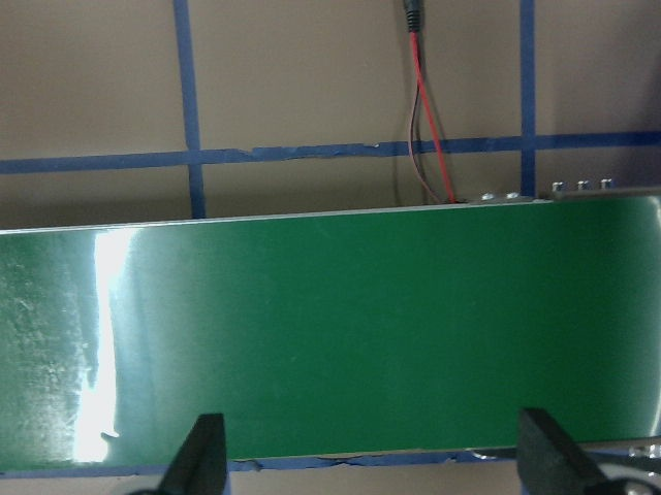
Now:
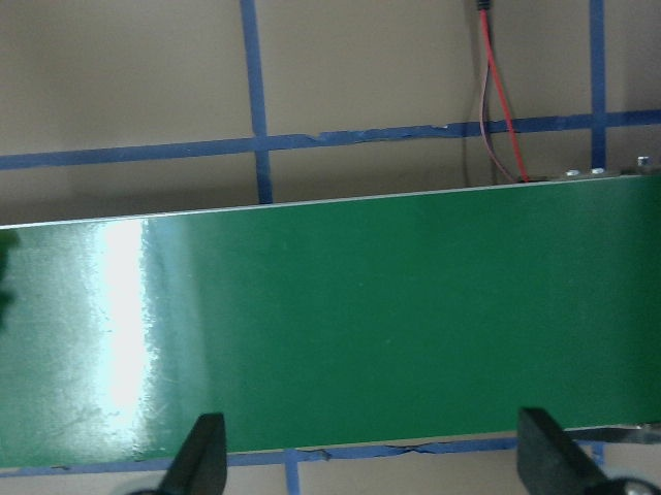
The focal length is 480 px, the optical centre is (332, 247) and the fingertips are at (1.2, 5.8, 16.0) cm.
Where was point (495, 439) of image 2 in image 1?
[425, 454]
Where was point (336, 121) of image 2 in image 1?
[268, 136]
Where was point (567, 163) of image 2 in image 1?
[497, 184]
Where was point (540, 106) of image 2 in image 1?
[471, 128]
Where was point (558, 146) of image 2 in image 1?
[488, 168]
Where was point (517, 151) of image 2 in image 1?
[446, 172]
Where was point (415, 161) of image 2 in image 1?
[347, 179]
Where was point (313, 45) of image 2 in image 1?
[247, 60]
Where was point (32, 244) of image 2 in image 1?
out of view
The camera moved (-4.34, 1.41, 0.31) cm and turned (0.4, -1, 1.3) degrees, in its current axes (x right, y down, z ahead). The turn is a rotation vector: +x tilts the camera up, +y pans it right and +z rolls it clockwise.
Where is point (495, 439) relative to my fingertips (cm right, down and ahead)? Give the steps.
In image 1: (425, 454)
Lens distortion: small
Without the rotation = (425, 454) rotated by (-0.4, 1, -1.3) degrees = (439, 456)
Disparity in x = 439 - 495 = -56 px
Pixels from centre = 439 - 332 = 107 px
Depth = (focal length * move right - pixels from centre * move ahead) / disparity = (480 * (-4.34) - 107 * 0.31) / (-56) = (-2083.2 - 33.17) / (-56) = -2116.37 / (-56) = 37.8 cm
Right of the camera = (x - centre x) * depth / focal length = (495 - 332) * 37.8 / 480 = 12.8 cm
Down from the camera = (y - centre y) * depth / focal length = (439 - 247) * 37.8 / 480 = 15.1 cm
Offset = (right, down, depth) - fingertips = (12.8, 15.1, 37.8) - (1.2, 5.8, 16.0) = (11.6, 9.3, 21.8) cm
If I closed now, would that point be between the fingertips? no
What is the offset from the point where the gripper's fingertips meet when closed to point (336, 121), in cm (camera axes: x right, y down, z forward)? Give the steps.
In image 1: (268, 136)
Lens distortion: small
Without the rotation = (268, 136) rotated by (-0.4, 1, -1.3) degrees = (274, 141)
Disparity in x = 274 - 336 = -62 px
Pixels from centre = 274 - 332 = -58 px
Depth = (focal length * move right - pixels from centre * move ahead) / disparity = (480 * (-4.34) - (-58) * 0.31) / (-62) = (-2083.2 - (-17.98)) / (-62) = -2065.22 / (-62) = 33.3 cm
Right of the camera = (x - centre x) * depth / focal length = (336 - 332) * 33.3 / 480 = 0.3 cm
Down from the camera = (y - centre y) * depth / focal length = (121 - 247) * 33.3 / 480 = -8.7 cm
Offset = (right, down, depth) - fingertips = (0.3, -8.7, 33.3) - (1.2, 5.8, 16.0) = (-0.9, -14.5, 17.3) cm
If I closed now, would that point be between the fingertips? no
